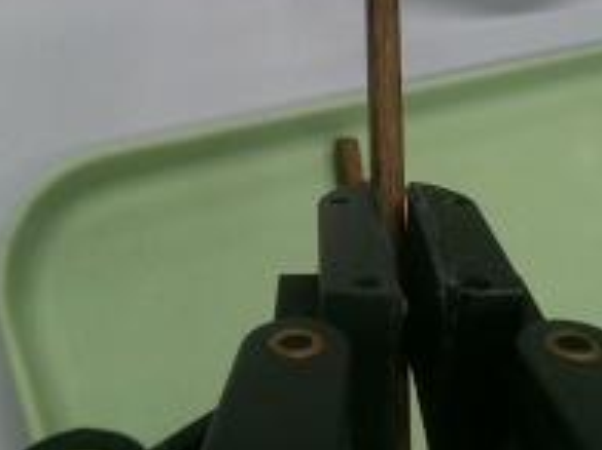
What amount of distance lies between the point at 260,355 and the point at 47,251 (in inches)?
4.21

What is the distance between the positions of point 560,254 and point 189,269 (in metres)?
0.117

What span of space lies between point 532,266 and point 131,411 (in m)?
0.125

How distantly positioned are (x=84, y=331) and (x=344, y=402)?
0.358 ft

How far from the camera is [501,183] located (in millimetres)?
213

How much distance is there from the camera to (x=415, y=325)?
9.2 cm

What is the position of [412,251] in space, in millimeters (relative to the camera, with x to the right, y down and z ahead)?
(16, 4, 96)

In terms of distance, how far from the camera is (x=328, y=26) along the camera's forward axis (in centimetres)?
22.1

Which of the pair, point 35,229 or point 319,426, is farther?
point 35,229

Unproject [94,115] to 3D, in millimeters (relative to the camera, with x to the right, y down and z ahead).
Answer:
(-56, -30, 184)

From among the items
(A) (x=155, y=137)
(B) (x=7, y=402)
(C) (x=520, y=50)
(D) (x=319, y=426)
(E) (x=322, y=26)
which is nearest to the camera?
(D) (x=319, y=426)

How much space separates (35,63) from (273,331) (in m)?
0.142

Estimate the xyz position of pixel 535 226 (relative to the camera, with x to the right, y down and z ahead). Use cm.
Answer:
(7.5, 0.1, 21.1)

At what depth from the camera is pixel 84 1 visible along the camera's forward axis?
0.197m

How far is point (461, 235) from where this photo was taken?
9.1 centimetres

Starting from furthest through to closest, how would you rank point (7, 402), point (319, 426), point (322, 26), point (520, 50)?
point (520, 50)
point (322, 26)
point (7, 402)
point (319, 426)

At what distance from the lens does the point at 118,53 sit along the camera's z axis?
0.194 meters

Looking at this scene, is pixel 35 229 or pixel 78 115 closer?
pixel 35 229

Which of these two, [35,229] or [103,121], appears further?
[103,121]

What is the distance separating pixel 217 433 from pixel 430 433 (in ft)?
0.112

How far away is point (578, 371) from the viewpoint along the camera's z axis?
0.068 meters

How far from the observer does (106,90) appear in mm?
189

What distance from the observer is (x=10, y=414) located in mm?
151
